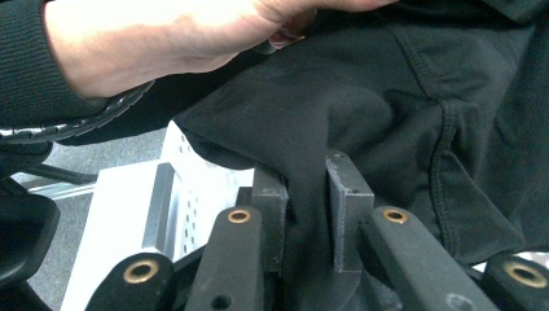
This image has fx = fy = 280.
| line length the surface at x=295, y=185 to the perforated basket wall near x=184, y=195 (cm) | 20.5 |
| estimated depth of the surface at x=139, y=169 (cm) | 35.7 |
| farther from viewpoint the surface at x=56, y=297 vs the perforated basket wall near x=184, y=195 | surface at x=56, y=297 |
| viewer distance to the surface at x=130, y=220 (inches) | 12.1 |
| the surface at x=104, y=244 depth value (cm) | 29.3 |
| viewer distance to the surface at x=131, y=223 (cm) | 30.5 |
